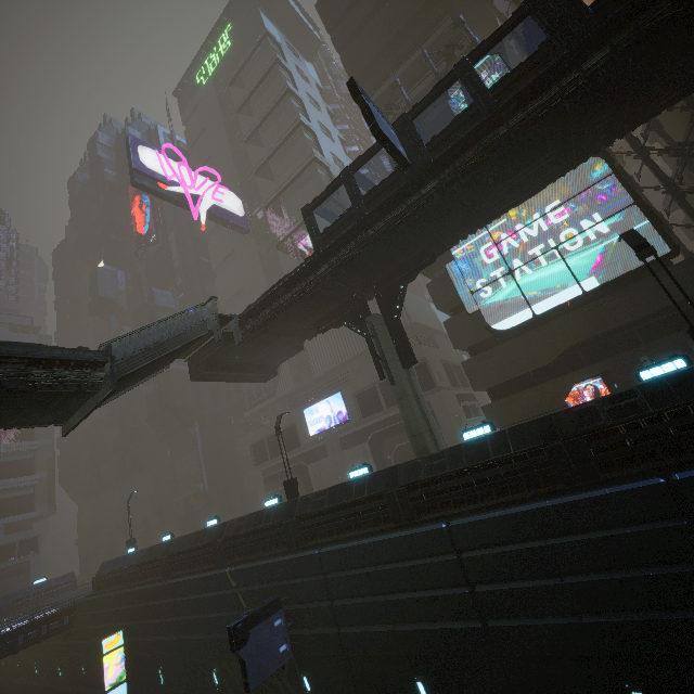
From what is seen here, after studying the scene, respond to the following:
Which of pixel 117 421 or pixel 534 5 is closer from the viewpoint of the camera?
pixel 534 5

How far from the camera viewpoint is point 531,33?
13766 mm

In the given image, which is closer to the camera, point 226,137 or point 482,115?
point 482,115

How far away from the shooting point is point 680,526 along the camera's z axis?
8164 millimetres

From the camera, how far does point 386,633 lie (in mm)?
12203

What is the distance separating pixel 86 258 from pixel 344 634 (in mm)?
90229

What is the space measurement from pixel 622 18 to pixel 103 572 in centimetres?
4220

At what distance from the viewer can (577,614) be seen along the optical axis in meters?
9.30

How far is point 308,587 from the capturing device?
14.4 metres

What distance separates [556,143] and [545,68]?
112 inches

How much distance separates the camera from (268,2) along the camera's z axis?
50.4 m

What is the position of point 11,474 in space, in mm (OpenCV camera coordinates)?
(-56157, 21320, 58062)

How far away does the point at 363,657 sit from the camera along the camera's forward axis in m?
12.9

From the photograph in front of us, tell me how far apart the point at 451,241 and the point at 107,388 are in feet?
53.7

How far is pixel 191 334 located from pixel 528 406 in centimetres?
1887

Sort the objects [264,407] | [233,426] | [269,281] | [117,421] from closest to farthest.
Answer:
[264,407], [269,281], [233,426], [117,421]

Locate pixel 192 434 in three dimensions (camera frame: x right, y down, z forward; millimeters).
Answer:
(-20568, 11619, 46188)

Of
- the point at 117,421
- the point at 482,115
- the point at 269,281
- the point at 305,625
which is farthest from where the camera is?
the point at 117,421

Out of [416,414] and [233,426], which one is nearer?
[416,414]

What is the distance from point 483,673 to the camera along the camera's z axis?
34.4 feet

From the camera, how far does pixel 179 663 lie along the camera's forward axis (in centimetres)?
1948

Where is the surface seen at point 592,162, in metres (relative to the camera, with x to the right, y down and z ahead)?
(13.38, -10.07, 18.91)

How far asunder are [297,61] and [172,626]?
67093mm
